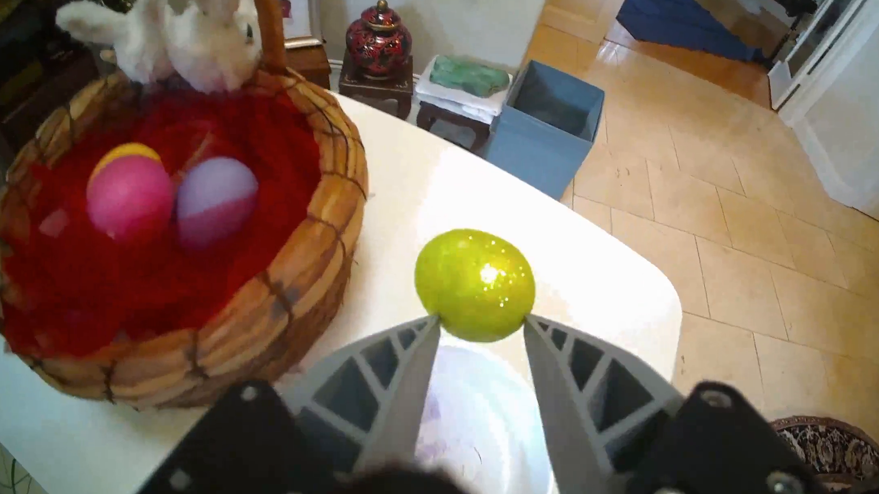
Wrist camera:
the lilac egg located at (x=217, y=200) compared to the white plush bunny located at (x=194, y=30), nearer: the lilac egg
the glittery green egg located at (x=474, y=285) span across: 3.8cm
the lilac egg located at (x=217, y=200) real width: 4.3cm
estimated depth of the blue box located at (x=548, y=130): 129.2cm
